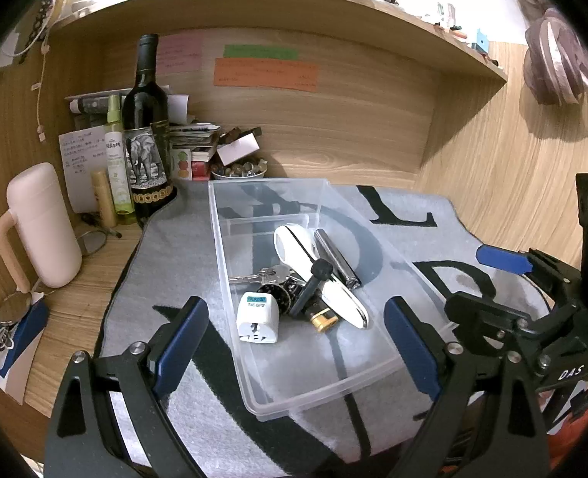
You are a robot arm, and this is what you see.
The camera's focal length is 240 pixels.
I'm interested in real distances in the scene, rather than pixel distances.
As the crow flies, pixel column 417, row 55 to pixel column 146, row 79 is 0.50 metres.
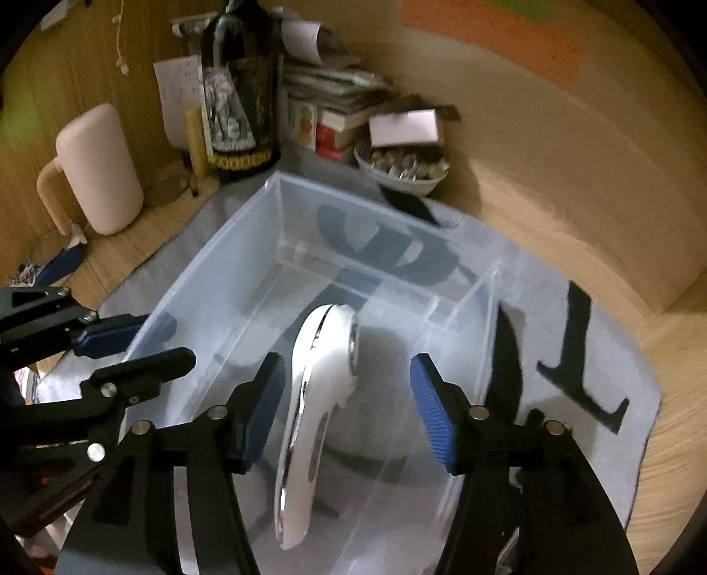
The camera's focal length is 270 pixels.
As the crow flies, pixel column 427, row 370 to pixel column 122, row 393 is 0.12 metres.
